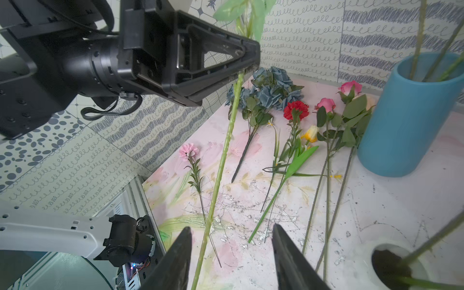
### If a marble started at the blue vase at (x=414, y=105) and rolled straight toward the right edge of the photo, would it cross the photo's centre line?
No.

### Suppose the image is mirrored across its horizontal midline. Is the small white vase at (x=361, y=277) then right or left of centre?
Right.

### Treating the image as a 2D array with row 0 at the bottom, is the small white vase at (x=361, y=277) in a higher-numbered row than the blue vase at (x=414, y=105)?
No.

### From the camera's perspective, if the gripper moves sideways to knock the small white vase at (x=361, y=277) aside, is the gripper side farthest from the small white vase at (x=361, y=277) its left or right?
Left.

